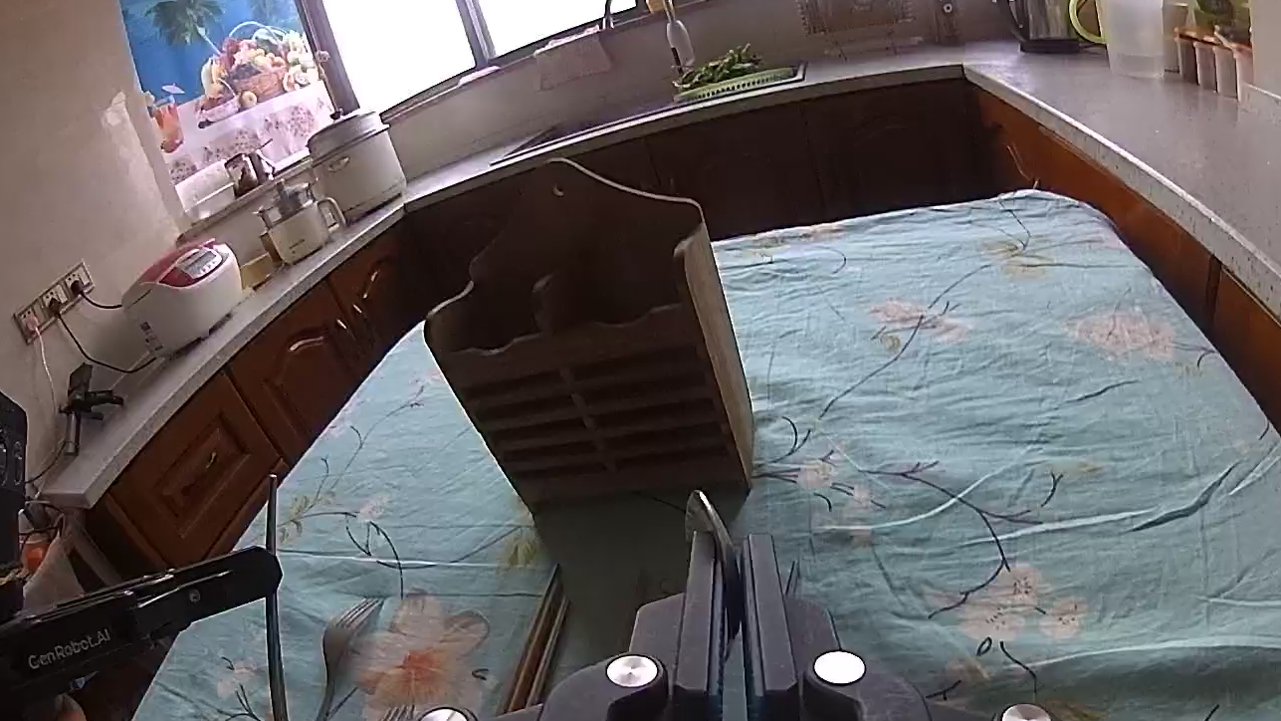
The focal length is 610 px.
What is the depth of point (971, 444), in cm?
29.2
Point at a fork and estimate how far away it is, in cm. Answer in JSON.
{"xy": [342, 630], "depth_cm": 28.5}
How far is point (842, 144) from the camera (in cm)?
111.9
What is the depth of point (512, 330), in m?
0.317
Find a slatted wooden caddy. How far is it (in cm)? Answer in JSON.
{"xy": [586, 348], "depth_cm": 26.8}
